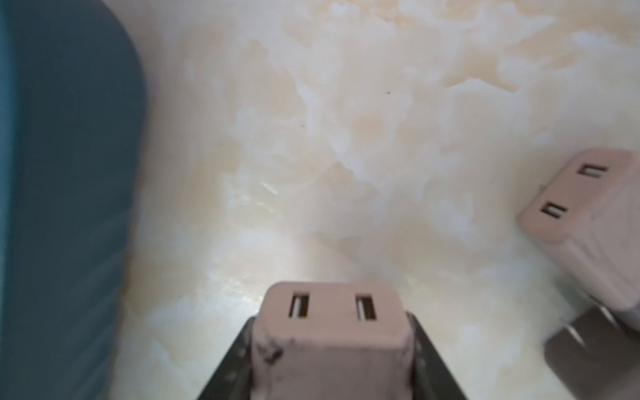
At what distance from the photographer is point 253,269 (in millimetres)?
135

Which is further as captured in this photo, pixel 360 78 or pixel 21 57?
pixel 360 78

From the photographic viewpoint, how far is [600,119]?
0.363ft

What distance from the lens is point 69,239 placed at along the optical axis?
0.097 meters

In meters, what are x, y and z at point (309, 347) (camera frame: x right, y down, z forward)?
(-0.002, 0.029, 0.068)

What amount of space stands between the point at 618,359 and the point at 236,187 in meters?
0.150

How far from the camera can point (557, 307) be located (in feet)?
0.417

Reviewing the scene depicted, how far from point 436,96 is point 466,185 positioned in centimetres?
3.5

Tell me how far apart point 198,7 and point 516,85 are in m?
0.126

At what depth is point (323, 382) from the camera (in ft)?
0.224

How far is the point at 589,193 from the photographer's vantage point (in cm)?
9.7

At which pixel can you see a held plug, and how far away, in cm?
[332,371], 6.8 cm

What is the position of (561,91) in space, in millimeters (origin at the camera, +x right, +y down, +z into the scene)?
(92, -39, 110)

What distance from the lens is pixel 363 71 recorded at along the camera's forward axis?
114mm

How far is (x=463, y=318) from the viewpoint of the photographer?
0.431 feet

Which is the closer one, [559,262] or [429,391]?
[429,391]

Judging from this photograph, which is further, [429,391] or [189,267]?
[189,267]
